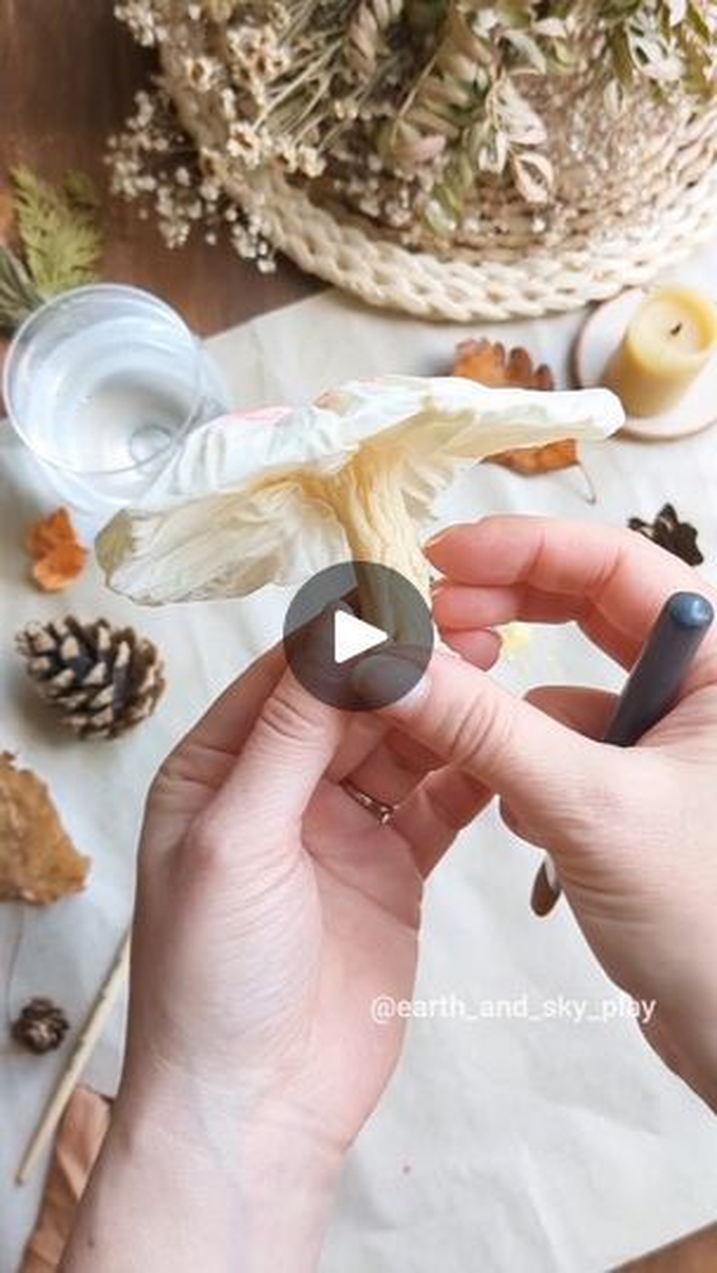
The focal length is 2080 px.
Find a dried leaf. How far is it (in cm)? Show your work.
Position in the image: (517, 378)
Edge pixels: (479, 340), (593, 500)
Apparent size = sqrt((593 - 479)**2 + (500 - 340)**2) = 196 px
Real size ~ 6.8 cm
Depth = focal length * real size / apparent size = 2080 * 6.8 / 196 = 72.2 cm
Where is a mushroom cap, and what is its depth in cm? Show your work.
Position in the image: (281, 460)
Edge pixels: (97, 555), (602, 390)
Apparent size = sqrt((602 - 97)**2 + (555 - 390)**2) = 531 px
Real size ~ 12.4 cm
Depth = focal length * real size / apparent size = 2080 * 12.4 / 531 = 48.6 cm
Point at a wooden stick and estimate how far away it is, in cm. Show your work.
Position in the image: (76, 1059)
Edge pixels: (20, 1182), (130, 929)
Apparent size = sqrt((130 - 20)**2 + (1182 - 929)**2) = 276 px
Real size ~ 8.8 cm
Depth = focal length * real size / apparent size = 2080 * 8.8 / 276 = 66.3 cm
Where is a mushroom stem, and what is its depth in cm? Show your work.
Position in the image: (378, 536)
Edge pixels: (359, 456), (404, 640)
Apparent size = sqrt((404 - 359)**2 + (640 - 456)**2) = 189 px
Real size ~ 4.7 cm
Depth = focal length * real size / apparent size = 2080 * 4.7 / 189 = 51.7 cm
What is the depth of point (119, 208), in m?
0.741
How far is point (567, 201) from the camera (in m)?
0.721
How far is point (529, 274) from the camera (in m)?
0.729
